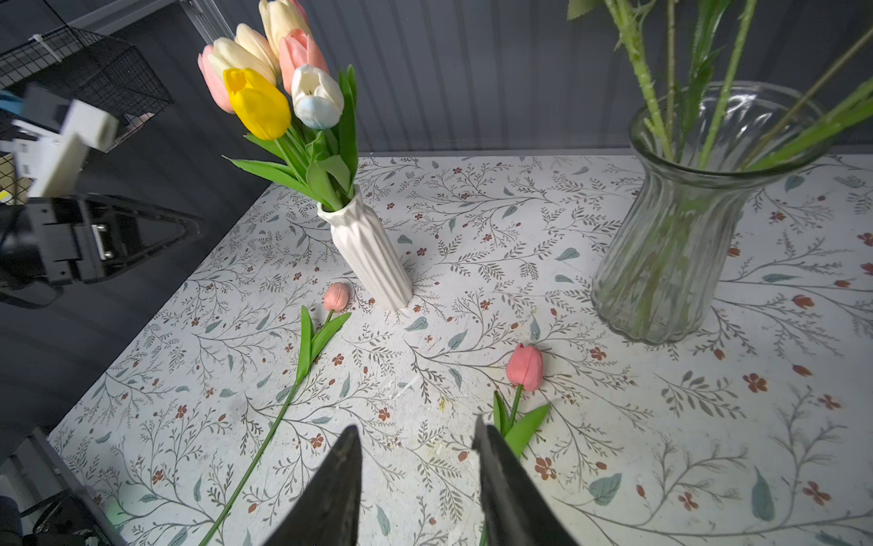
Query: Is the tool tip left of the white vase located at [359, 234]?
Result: No
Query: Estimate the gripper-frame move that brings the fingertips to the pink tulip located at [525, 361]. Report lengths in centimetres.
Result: 10.6 to the right; 13.7 down; 18.5 forward
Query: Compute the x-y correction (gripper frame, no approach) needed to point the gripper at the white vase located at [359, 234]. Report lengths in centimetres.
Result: 7.4 to the left; 3.3 down
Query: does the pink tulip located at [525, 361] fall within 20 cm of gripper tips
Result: No
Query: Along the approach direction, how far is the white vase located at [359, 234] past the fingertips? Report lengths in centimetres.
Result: 25.8
